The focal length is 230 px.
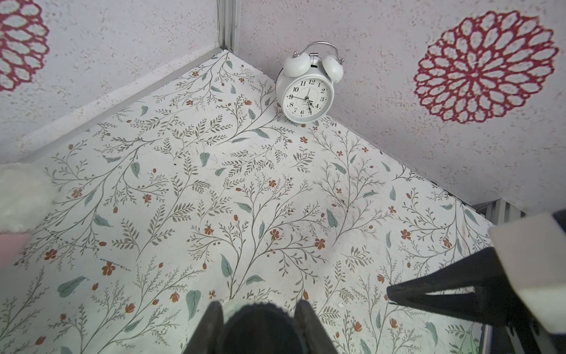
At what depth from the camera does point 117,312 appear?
25.9 cm

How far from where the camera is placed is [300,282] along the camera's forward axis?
32.7 centimetres

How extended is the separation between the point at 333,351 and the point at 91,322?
1.084 feet

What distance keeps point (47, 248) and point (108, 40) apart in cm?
33.9

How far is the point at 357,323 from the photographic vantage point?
31.7cm

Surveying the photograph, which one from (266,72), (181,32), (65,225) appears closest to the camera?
(65,225)

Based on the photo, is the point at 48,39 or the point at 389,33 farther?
the point at 389,33

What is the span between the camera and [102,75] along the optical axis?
1.317 ft

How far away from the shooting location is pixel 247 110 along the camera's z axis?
1.579 feet

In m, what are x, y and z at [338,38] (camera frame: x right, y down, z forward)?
(0.111, -0.269, 0.490)

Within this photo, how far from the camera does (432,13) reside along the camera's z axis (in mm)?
395

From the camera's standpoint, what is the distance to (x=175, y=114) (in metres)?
0.435

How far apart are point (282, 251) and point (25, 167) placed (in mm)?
353

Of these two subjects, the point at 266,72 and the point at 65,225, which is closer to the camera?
the point at 65,225

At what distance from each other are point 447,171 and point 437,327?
0.313 m

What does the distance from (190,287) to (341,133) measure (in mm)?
398

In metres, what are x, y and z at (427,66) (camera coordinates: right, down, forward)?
(0.258, -0.187, 0.440)

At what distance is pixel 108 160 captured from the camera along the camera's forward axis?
14.10 inches

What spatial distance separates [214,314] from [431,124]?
0.543 metres

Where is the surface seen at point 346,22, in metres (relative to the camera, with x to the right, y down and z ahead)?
(0.121, -0.283, 0.465)

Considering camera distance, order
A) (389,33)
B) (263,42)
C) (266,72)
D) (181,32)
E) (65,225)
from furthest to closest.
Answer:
(266,72)
(263,42)
(181,32)
(389,33)
(65,225)

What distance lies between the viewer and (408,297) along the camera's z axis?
191mm

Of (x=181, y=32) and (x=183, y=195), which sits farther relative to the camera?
(x=181, y=32)
